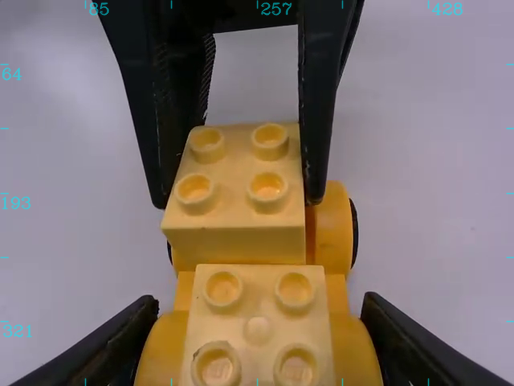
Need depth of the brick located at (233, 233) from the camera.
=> 72 mm.
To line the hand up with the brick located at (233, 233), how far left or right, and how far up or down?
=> 6 mm left; 34 mm up.
